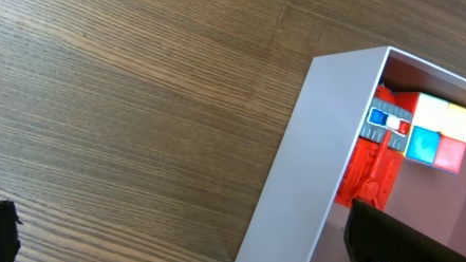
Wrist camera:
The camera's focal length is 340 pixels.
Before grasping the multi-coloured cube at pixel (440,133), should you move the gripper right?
Yes.

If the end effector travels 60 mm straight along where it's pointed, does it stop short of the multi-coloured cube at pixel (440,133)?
Yes.

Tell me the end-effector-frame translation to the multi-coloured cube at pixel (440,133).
Right by 190 mm / down by 62 mm / forward by 143 mm.

